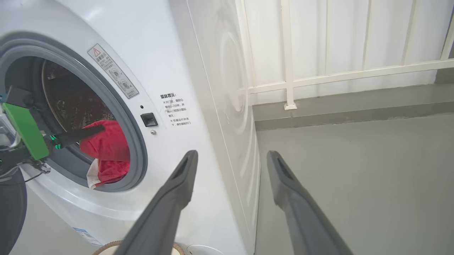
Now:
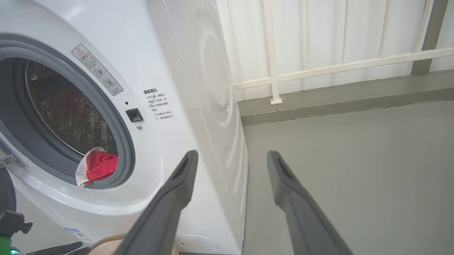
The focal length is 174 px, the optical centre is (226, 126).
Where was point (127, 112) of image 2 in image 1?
[142, 116]
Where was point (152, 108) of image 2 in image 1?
[169, 114]
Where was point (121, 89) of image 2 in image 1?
[137, 92]
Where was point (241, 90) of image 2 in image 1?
[254, 94]
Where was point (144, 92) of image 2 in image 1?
[161, 96]
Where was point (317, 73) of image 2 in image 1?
[335, 79]
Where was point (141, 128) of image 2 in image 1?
[155, 133]
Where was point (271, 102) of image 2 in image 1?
[285, 107]
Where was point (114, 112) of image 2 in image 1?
[128, 115]
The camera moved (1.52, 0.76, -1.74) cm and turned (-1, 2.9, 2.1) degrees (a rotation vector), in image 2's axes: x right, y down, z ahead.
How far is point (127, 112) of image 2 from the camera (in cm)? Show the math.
Match in image 1: (142, 116)
Lens distortion: small
With the camera's turn undone = (142, 116) rotated by (1, -2.9, -2.1) degrees = (130, 116)
Shift in y = 116 - 112 = 4 px, too small to triangulate
Estimated depth ≈ 27.3 cm
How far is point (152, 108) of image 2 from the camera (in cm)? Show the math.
Match in image 1: (169, 114)
Lens distortion: small
With the camera's turn undone = (169, 114) rotated by (1, -2.9, -2.1) degrees = (159, 113)
Shift in x = 159 - 152 = 7 px, too small to triangulate
Estimated depth ≈ 24.4 cm
